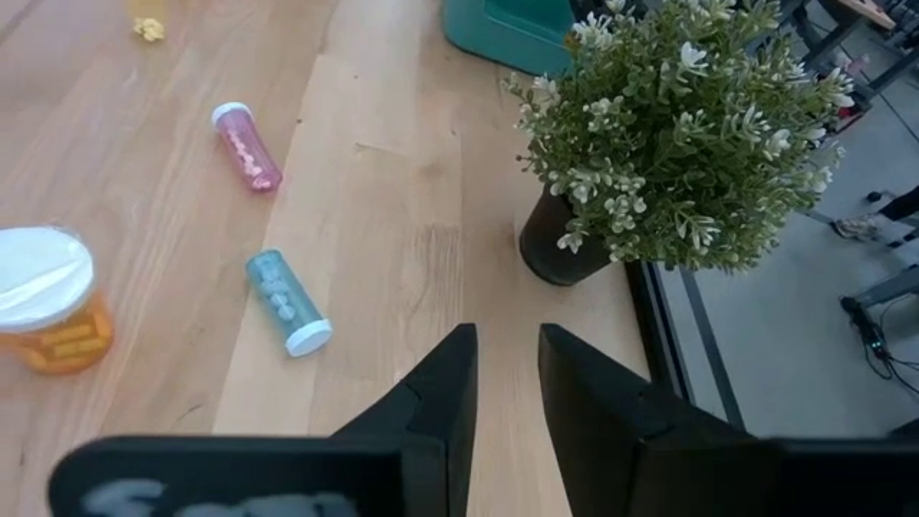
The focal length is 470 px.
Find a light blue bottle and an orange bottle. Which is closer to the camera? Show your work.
Light blue bottle: pixel (287, 300), depth ≈ 26.7 cm
Orange bottle: pixel (42, 299), depth ≈ 18.0 cm
Comparison: 18.0 < 26.7
Closer: orange bottle
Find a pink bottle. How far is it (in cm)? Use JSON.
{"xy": [247, 147], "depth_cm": 32.1}
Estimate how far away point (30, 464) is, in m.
0.202
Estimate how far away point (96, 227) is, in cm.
26.5
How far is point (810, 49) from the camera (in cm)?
275.2
